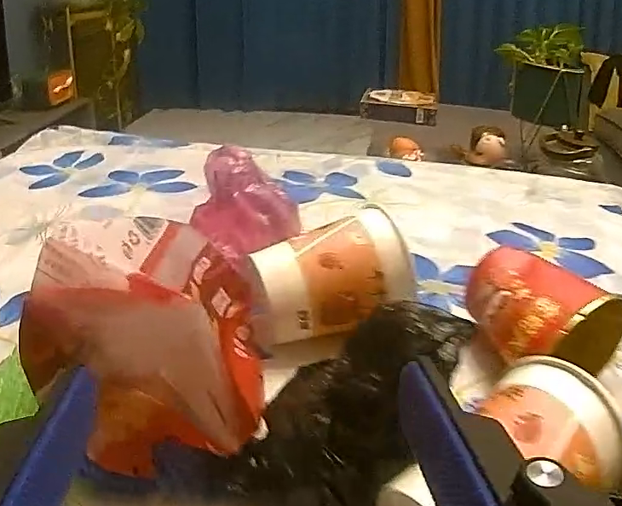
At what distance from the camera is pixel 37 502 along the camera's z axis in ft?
0.248

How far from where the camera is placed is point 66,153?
0.573 m

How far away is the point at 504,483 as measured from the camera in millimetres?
73

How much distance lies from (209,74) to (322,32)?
0.770 metres

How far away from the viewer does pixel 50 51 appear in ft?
6.616

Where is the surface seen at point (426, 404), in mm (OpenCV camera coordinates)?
(23, 29, 100)

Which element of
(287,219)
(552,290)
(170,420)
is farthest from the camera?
(287,219)

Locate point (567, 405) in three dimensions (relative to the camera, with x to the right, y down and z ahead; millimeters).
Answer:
(94, 54, 169)

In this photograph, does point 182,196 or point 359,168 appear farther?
point 359,168

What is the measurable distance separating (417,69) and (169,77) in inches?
62.14

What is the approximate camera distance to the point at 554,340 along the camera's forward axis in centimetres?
23.1

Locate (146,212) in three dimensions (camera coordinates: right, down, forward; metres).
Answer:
(-0.140, -0.034, 0.435)

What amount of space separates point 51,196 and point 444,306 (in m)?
0.370

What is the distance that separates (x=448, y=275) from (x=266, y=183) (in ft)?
0.464

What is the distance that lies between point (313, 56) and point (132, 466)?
10.345ft

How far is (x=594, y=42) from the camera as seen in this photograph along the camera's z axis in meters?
2.733

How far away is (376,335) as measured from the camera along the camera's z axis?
189 mm

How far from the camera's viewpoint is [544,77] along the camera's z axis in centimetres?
111.3

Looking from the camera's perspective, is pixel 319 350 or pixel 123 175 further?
pixel 123 175

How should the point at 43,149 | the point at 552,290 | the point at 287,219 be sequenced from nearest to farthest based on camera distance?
1. the point at 552,290
2. the point at 287,219
3. the point at 43,149

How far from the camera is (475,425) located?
0.088 m

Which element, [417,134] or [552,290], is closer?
[552,290]

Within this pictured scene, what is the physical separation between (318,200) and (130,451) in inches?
12.79
